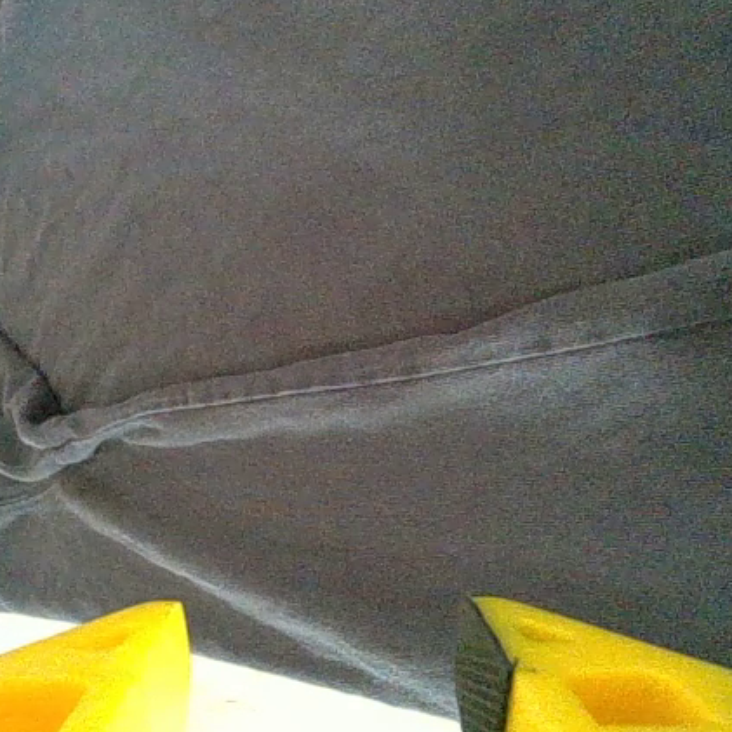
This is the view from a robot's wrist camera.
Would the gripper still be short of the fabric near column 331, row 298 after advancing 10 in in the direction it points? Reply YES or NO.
NO

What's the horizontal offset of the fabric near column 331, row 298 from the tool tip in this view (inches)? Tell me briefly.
Around 0.2 in right.

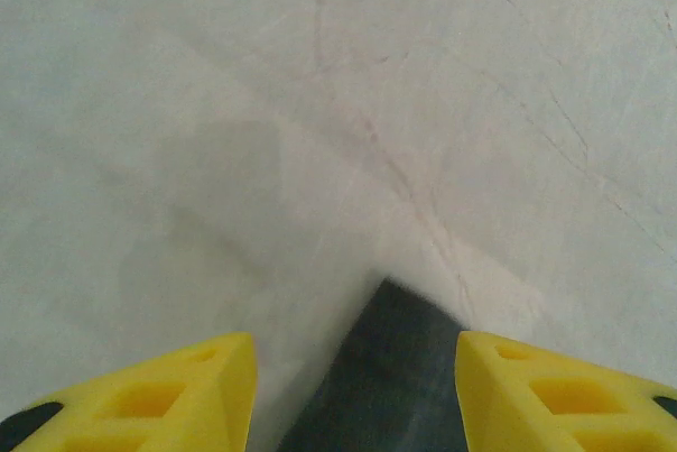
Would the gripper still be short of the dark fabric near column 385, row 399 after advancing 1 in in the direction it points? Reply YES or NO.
NO

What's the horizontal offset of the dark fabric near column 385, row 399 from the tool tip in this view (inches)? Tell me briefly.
Around 0.3 in right.

